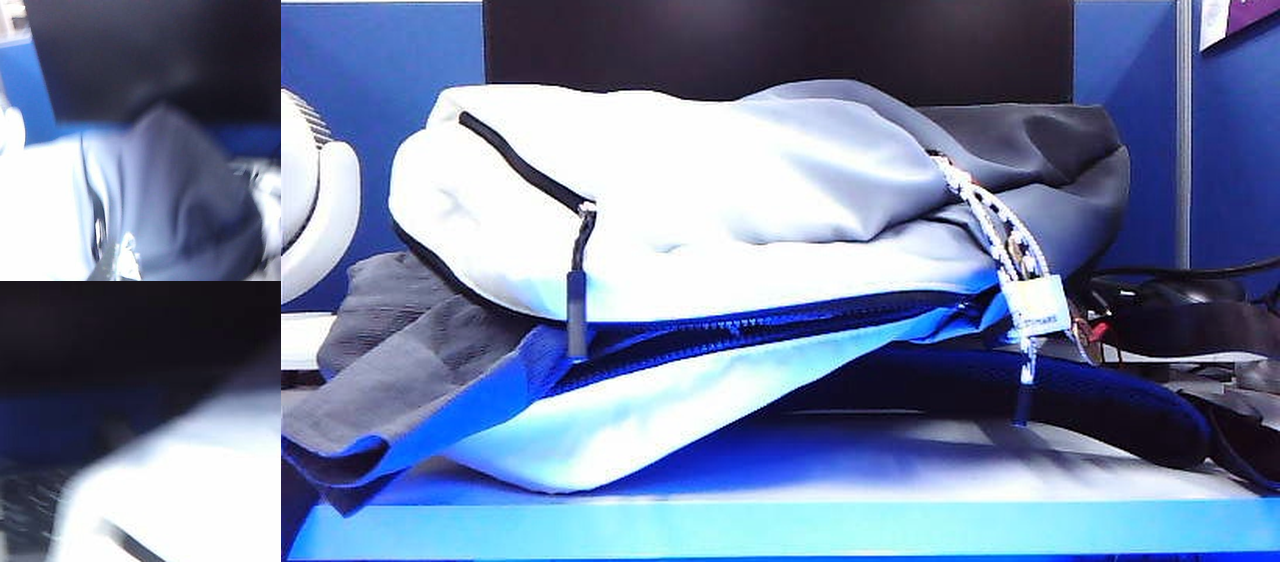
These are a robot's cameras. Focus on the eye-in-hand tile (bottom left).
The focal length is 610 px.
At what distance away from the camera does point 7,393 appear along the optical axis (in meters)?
0.606

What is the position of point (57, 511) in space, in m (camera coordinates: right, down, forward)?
(-0.084, 0.090, 0.609)

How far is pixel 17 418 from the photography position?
0.735 m

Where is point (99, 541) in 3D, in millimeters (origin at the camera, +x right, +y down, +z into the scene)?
(-22, 64, 324)

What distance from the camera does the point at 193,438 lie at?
410mm

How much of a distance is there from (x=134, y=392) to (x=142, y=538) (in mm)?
456

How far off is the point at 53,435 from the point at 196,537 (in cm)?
46.7

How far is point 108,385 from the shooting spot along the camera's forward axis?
0.633m

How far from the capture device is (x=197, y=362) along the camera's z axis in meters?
0.651

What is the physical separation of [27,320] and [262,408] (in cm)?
25.5

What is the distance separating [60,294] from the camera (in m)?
0.588

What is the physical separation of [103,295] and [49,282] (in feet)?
0.171

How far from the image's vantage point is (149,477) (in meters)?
0.362

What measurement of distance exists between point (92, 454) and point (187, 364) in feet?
0.647

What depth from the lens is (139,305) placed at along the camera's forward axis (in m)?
0.614

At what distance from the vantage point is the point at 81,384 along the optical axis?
0.624 m

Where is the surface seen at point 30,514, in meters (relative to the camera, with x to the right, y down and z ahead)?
(-0.110, 0.092, 0.607)

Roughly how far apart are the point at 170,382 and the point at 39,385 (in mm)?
137
